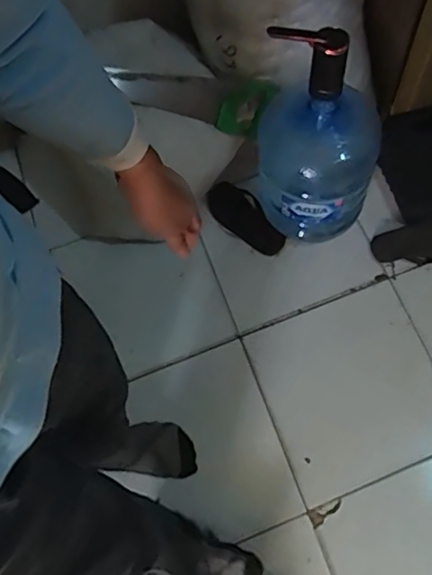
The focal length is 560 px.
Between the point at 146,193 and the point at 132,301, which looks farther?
the point at 132,301

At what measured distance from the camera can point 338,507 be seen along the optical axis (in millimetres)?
1244

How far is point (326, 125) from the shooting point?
43.06 inches

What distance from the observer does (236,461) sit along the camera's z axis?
1288mm

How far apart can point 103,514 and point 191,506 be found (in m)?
0.469

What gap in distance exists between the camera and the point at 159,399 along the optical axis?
1.331 meters

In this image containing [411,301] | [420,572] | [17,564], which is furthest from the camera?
[411,301]

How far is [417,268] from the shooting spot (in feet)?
4.550

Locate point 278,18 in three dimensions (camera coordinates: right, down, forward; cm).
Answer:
(12.5, -53.7, 106.2)

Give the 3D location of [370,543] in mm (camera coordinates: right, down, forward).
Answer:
(322, 519, 1224)

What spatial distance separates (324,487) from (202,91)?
0.892 metres

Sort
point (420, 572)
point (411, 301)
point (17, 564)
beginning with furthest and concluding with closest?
1. point (411, 301)
2. point (420, 572)
3. point (17, 564)

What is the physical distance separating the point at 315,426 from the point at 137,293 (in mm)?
520

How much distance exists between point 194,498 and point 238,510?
9.4 cm

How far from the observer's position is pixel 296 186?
45.98 inches

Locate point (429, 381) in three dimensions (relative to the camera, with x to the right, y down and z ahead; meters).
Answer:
(0.495, 0.209, 1.311)

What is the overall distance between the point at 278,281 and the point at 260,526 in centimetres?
53.7

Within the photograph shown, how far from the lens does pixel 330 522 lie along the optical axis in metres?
1.233

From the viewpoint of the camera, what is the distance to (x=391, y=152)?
1.413 m

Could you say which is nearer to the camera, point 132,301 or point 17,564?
point 17,564

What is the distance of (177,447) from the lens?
1301 mm

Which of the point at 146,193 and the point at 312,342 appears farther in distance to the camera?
the point at 312,342

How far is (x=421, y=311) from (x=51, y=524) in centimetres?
98.5
